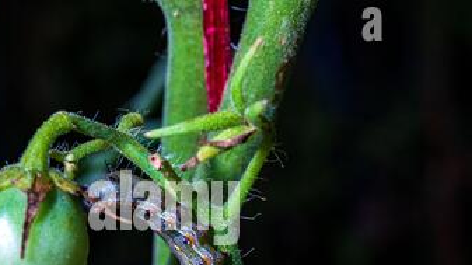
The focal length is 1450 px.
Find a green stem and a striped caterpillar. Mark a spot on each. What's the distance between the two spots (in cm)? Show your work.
Green stem: pixel (94, 132), depth ≈ 23.1 cm
Striped caterpillar: pixel (185, 253), depth ≈ 23.6 cm
Difference in the image plane ≈ 2.4 cm
Depth difference = 23.6 − 23.1 = 0.5 cm
Straight-line distance = √(difference in the image plane² + depth difference²) = √(2.4² + 0.5²) = 2.5 cm
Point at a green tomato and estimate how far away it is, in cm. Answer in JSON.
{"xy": [41, 253], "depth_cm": 23.8}
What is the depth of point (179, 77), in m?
0.271
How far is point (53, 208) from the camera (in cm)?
23.8
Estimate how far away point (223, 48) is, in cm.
26.5
